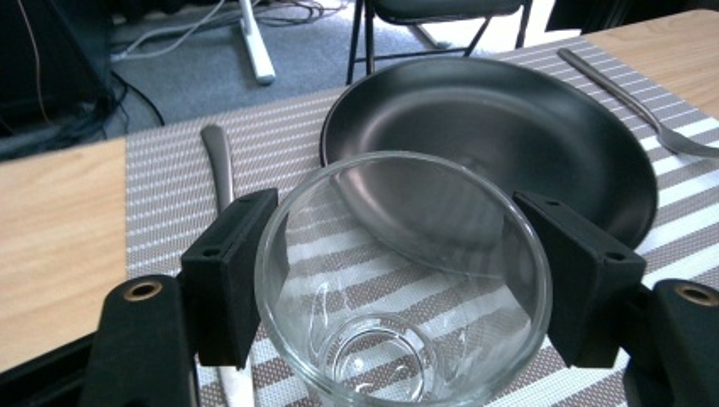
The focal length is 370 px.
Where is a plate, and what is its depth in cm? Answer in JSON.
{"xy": [485, 114], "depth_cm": 28.3}
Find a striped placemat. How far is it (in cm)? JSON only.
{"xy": [273, 131], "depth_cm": 28.9}
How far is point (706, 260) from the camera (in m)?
0.218
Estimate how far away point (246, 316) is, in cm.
7.9
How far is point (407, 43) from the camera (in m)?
1.486
